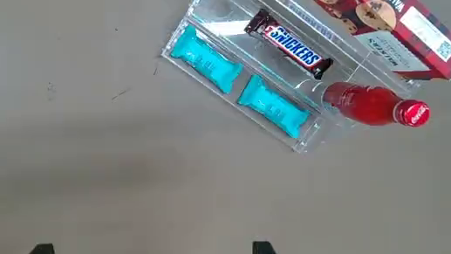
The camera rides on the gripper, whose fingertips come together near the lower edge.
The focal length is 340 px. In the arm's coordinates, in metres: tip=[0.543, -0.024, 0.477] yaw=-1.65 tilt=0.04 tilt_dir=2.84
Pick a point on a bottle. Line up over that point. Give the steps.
Bottle: at (372, 106)
Going straight down, the gripper lands at: (174, 115)
Error right in the picture ≈ 0.251 m
Error up in the picture ≈ 0.036 m
Picture right, in the arm's axes = (cos(yaw), sin(yaw)) = (cos(-1.65), sin(-1.65)) = (-0.079, -0.997)
Picture up, in the arm's axes = (-sin(yaw), cos(yaw)) = (0.997, -0.079)
Move = error right × picture right + error up × picture up = 0.251 × (-0.079, -0.997) + 0.036 × (0.997, -0.079) = (0.016, -0.253) m
Target = tip + move = (0.543, -0.024) + (0.016, -0.253) = (0.559, -0.277) m
Distance to move = √(0.016² + (-0.253)²) = 0.254 m
Lined up before moving (within 0.02 m)? 0.254 ≥ 0.02, so no
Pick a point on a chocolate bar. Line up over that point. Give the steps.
Chocolate bar: at (263, 27)
Going straight down, the gripper lands at: (174, 115)
Error right in the picture ≈ 0.135 m
Error up in the picture ≈ 0.144 m
Picture right, in the arm's axes = (cos(yaw), sin(yaw)) = (cos(-1.65), sin(-1.65)) = (-0.079, -0.997)
Picture up, in the arm's axes = (-sin(yaw), cos(yaw)) = (0.997, -0.079)
Move = error right × picture right + error up × picture up = 0.135 × (-0.079, -0.997) + 0.144 × (0.997, -0.079) = (0.133, -0.146) m
Target = tip + move = (0.543, -0.024) + (0.133, -0.146) = (0.676, -0.170) m
Distance to move = √(0.133² + (-0.146)²) = 0.197 m
Lined up before moving (within 0.02 m)? 0.197 ≥ 0.02, so no
